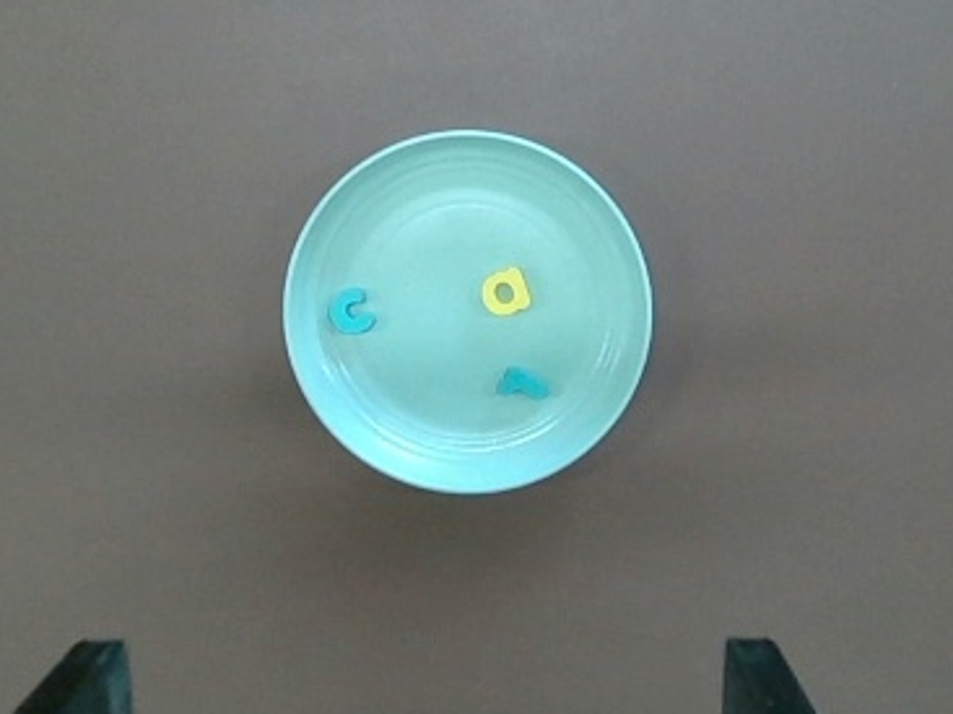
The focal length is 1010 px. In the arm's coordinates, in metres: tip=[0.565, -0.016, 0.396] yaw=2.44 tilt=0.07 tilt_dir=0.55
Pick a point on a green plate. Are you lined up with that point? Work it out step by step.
Green plate: pixel (466, 380)
Spot straight below the gripper: (491, 283)
Gap right in the picture: about -0.015 m
Gap up in the picture: about -0.055 m
Picture right, in the arm's axes = (cos(yaw), sin(yaw)) = (cos(2.44), sin(2.44)) = (-0.764, 0.645)
Picture up, in the arm's axes = (-sin(yaw), cos(yaw)) = (-0.645, -0.764)
Move = gap right * picture right + gap up * picture up = -0.015 * (-0.764, 0.645) + (-0.055) * (-0.645, -0.764) = (0.047, 0.032) m
Goal = tip + move = (0.565, -0.016) + (0.047, 0.032) = (0.612, 0.016) m
Distance to move = sqrt(0.047^2 + 0.032^2) = 0.057 m
Lined up (within 0.02 m)? 0.057 >= 0.02, so no
